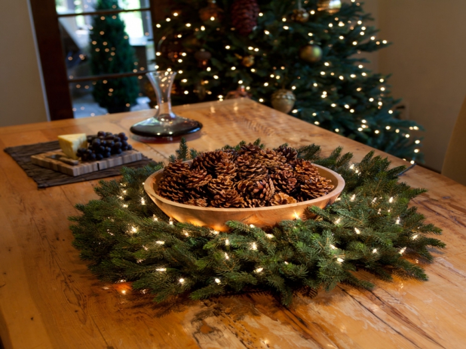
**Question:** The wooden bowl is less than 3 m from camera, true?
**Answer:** yes

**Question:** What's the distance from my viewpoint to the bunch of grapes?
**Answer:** approx. 2.06 m

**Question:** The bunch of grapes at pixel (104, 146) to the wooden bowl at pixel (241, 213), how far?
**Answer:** approx. 0.75 m

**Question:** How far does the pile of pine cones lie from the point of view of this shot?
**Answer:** approx. 1.54 m

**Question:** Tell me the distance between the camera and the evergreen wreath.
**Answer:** approx. 1.40 m

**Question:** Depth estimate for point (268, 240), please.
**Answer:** approx. 1.42 m

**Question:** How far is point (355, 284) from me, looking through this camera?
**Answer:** approx. 1.40 m

